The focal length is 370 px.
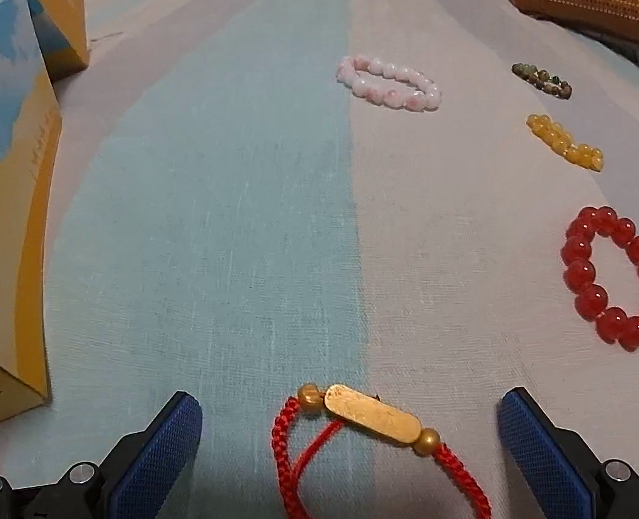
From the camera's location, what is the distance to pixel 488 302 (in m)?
0.129

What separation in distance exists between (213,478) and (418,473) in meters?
0.061

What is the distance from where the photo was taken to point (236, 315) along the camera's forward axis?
0.128m

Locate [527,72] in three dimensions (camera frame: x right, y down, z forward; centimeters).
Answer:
(18.6, -17.9, 27.4)

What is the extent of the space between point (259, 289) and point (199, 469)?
6.6 centimetres

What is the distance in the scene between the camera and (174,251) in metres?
0.145

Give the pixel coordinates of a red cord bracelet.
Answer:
[382,493]

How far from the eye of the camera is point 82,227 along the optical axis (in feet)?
0.510

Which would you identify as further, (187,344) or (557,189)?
(557,189)

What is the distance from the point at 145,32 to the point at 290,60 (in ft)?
0.959

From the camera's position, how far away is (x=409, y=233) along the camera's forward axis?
149 mm

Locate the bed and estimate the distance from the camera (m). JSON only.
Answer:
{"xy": [207, 212], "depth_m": 0.157}

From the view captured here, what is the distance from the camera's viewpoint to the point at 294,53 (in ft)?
0.907

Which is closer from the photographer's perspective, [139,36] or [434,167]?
[434,167]

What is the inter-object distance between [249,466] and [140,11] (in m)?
0.751

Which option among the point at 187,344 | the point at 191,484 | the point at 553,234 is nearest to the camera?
the point at 191,484

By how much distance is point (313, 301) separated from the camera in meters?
0.131

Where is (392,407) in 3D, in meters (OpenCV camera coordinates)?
(0.021, 0.042, 0.099)

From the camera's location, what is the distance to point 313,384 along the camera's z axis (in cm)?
10.4
